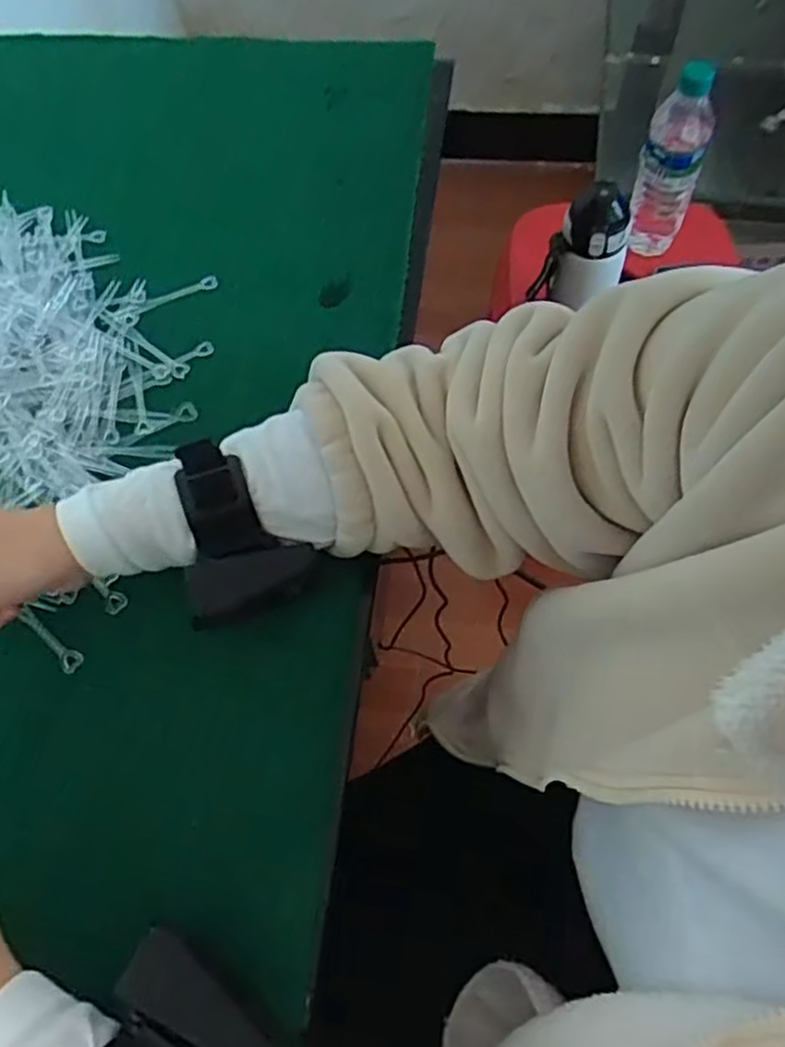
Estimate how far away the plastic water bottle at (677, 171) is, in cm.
84.7
